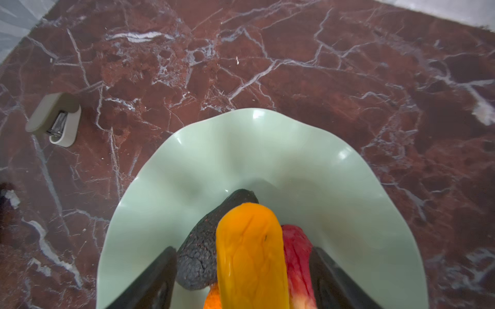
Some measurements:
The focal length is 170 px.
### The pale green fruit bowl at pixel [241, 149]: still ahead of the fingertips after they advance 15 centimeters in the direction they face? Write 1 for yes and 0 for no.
0

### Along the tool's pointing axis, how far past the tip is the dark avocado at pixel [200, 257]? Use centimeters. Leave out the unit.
2.9

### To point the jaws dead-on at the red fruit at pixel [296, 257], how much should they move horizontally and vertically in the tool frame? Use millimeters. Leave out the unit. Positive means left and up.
[-46, -45]

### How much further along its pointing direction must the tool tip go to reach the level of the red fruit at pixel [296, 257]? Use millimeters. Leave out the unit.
29

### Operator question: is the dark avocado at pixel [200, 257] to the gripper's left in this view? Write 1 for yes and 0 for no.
1

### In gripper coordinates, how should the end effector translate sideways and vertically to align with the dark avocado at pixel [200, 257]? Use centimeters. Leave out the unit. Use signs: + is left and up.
[3.1, -4.4]

